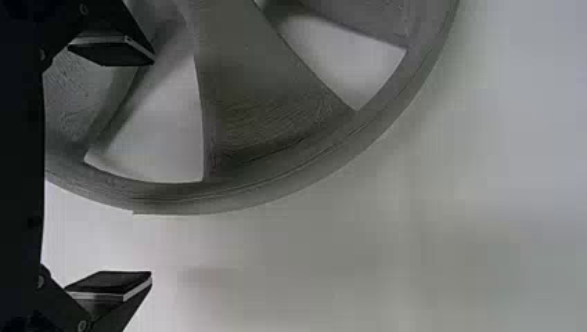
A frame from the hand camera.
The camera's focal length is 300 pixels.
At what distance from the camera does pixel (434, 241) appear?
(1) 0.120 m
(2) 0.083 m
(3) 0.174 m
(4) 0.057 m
(3) 0.174 m

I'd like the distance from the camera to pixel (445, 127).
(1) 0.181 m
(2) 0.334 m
(1) 0.181 m

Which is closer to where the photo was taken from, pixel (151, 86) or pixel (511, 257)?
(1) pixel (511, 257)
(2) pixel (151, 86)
(1) pixel (511, 257)

